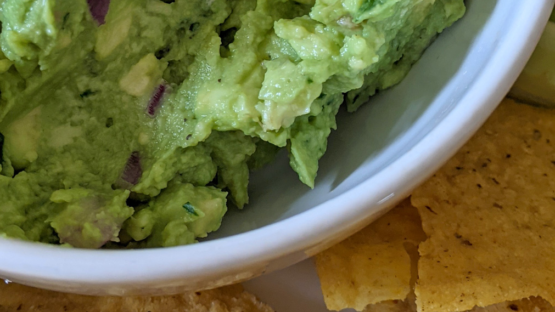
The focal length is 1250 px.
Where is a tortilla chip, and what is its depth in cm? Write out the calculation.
Position in the image: (373, 261)
Edges: (325, 302), (419, 221)
Size in the image = sqrt((419 - 325)^2 + (302 - 221)^2) = 124 px
Physical size: about 2.3 cm
Depth = focal length * physical size / size in the image = 1250 * 2.3 / 124 = 23.2 cm
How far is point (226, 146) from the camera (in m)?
0.213
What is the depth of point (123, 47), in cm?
20.7
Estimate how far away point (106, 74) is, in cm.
20.9
